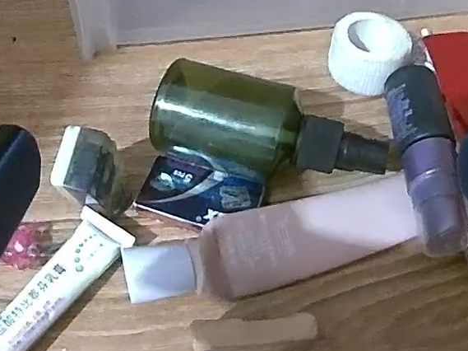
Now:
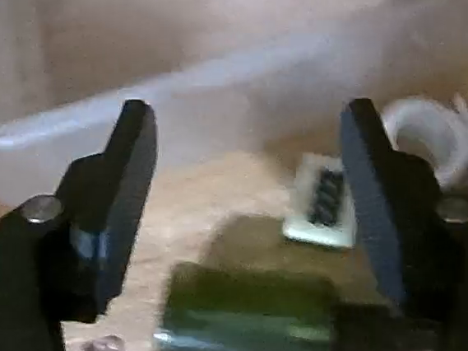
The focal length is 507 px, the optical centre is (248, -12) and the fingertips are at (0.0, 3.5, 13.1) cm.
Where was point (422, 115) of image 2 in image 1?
[384, 23]
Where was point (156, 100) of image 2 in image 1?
out of view
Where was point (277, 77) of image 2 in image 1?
out of view
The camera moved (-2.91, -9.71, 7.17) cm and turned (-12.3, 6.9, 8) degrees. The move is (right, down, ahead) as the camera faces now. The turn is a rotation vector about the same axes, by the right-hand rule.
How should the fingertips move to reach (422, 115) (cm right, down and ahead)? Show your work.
Match in image 1: (384, 23)
Lens distortion: noticeable, but triangulation still works here
Corrected for the turn = (384, 23) rotated by (12.3, -6.9, -8) degrees = (317, -101)
Shift in y = -101 − 115 = -216 px
Pixels from centre = -101 − (-12) = -89 px
Depth = (focal length × move down − pixels from centre × move ahead) / shift = (507 × (-9.71) − (-89) × 7.17) / (-216) = (-4922.97 − (-638.13)) / (-216) = -4284.84 / (-216) = 19.8 cm
Right of the camera ≈ 7.2 cm
Down from the camera ≈ 5.3 cm
Offset = (right, down, depth) − fingertips = (7.2, 5.3, 19.8) − (0.0, 3.5, 13.1) = (7.2, 1.8, 6.7) cm
Is that point where the fingertips would close? no
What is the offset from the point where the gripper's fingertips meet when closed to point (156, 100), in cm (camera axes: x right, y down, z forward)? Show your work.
Match in image 1: out of view, so can't triangulate
Depth ≈ 13.5 cm
Right of the camera = (x − centre x) × depth / focal length = (156 − 248) × 13.5 / 507 = -2.4 cm
Down from the camera = (y − centre y) × depth / focal length = (100 − (-12)) × 13.5 / 507 = 3.0 cm
Offset = (right, down, depth) − fingertips = (-2.4, 3.0, 13.5) − (0.0, 3.5, 13.1) = (-2.4, -0.5, 0.4) cm
Is that point where the fingertips would close? maybe
